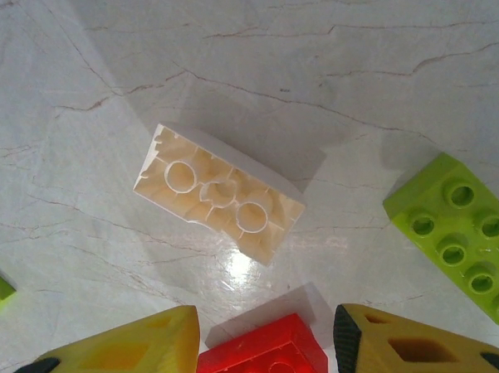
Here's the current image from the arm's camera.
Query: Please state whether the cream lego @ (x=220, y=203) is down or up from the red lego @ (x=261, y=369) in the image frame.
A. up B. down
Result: A. up
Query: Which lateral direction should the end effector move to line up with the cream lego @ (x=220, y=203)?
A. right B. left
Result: B. left
